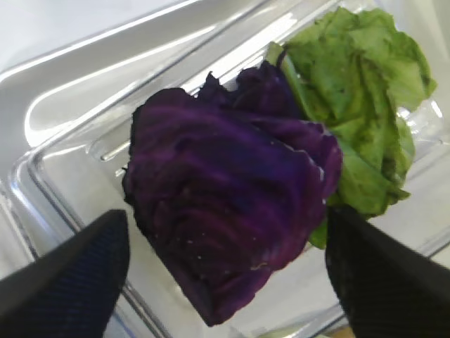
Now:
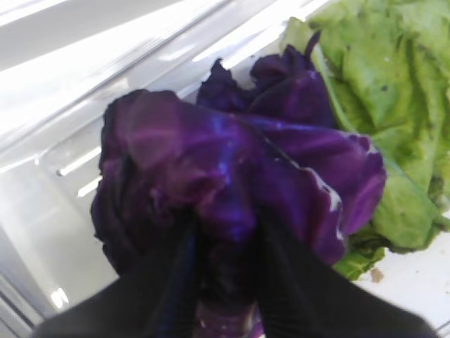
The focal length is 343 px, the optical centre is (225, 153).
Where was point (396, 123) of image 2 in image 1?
[353, 117]
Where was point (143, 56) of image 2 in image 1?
[164, 72]
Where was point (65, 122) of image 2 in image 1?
[107, 120]
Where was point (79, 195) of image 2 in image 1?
[116, 174]
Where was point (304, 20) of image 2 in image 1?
[280, 43]
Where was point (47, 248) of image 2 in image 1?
[91, 217]
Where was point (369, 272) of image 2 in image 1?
hidden
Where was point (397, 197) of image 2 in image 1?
[353, 172]
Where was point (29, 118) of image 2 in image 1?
[82, 118]
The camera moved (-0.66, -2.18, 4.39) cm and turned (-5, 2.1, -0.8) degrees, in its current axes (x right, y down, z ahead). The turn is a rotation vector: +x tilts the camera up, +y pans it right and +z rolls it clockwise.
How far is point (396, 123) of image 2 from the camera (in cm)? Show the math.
Match in image 1: (353, 117)
Lens distortion: small
Without the rotation = (353, 117) rotated by (5, -2.1, 0.8) degrees = (341, 89)
Disparity in x = 341 - 396 = -55 px
Pixels from centre = 341 - 225 = 116 px
Depth = (focal length * move right - pixels from centre * move ahead) / disparity = (343 * (-0.66) - 116 * 4.39) / (-55) = (-226.38 - 509.24) / (-55) = -735.62 / (-55) = 13.4 cm
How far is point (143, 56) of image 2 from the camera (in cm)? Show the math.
Match in image 1: (164, 72)
Lens distortion: small
Without the rotation = (164, 72) rotated by (5, -2.1, 0.8) degrees = (151, 38)
Disparity in y = 38 - 56 = -18 px
Pixels from centre = 38 - 153 = -115 px
Depth = (focal length * move down - pixels from centre * move ahead) / disparity = (343 * (-2.18) - (-115) * 4.39) / (-18) = (-747.74 - (-504.85)) / (-18) = -242.89 / (-18) = 13.5 cm
